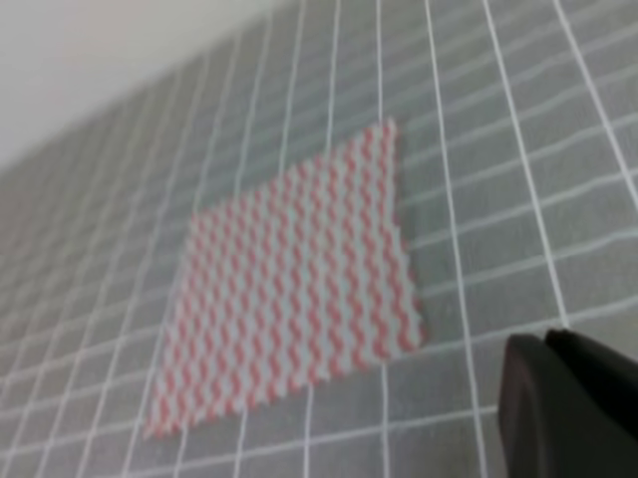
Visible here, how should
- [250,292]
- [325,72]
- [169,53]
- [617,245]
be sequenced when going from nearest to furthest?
[617,245]
[250,292]
[325,72]
[169,53]

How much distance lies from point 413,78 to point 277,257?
0.587ft

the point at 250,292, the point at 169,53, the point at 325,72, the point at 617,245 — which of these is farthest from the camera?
the point at 169,53

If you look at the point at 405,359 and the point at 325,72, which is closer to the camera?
the point at 405,359

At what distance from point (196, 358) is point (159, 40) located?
0.478m

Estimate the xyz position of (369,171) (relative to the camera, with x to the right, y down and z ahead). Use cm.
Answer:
(4.4, -6.1, 43.8)

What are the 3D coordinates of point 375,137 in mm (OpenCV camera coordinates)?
(50, -89, 456)

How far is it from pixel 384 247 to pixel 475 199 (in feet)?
0.205

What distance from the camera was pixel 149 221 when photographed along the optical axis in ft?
1.871

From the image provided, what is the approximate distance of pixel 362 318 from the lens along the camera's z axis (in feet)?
1.187

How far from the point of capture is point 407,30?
0.519 m

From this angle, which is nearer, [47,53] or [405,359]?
[405,359]

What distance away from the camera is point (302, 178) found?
47.6 cm

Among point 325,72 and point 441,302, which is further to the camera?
point 325,72

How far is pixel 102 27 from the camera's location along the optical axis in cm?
73.4

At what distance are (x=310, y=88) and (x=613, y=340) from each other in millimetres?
361

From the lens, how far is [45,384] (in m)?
0.506

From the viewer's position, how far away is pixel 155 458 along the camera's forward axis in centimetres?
39.0

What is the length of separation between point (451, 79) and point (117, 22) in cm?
45.9

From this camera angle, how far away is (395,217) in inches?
15.64

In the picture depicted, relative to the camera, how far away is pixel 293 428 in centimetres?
34.5

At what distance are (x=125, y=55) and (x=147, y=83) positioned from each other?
41mm

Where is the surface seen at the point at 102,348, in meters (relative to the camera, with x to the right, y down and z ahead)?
(-0.166, 0.074, 0.492)
